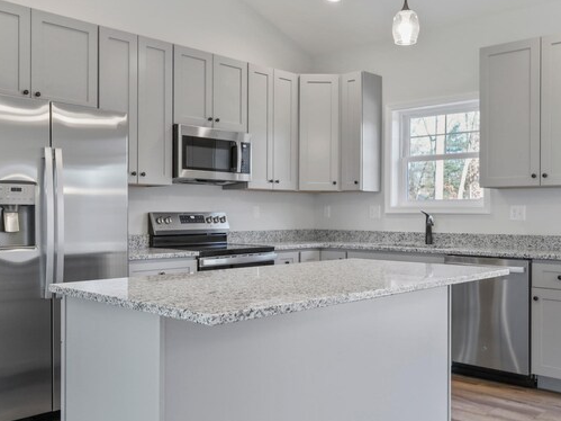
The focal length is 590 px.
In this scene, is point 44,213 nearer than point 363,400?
No

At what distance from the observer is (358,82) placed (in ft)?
16.2

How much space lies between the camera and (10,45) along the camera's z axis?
333 centimetres

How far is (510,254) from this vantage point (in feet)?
12.4

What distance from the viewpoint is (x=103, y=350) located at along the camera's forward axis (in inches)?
70.6

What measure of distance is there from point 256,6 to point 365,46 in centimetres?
101

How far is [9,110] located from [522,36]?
3449 mm

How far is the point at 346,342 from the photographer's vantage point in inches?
83.7

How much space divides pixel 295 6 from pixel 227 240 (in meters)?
2.01

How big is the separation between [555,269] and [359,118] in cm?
200

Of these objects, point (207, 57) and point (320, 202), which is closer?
point (207, 57)

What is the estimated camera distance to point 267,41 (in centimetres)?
524

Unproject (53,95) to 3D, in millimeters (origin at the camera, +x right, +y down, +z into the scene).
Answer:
(-1331, -675, 3503)

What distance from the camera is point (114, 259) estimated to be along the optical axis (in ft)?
11.0

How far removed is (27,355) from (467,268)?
2218 mm

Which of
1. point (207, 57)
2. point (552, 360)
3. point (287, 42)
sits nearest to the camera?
point (552, 360)

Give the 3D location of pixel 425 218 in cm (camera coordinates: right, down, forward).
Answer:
(119, 7, 486)

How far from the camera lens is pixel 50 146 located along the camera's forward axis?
3107mm

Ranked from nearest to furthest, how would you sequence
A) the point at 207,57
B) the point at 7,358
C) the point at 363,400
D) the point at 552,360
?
the point at 363,400, the point at 7,358, the point at 552,360, the point at 207,57

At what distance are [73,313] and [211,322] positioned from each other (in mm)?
753

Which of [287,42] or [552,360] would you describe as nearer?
[552,360]

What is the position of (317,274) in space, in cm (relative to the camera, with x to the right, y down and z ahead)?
(14, 25, 231)

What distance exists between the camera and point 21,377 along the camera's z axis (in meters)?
3.03
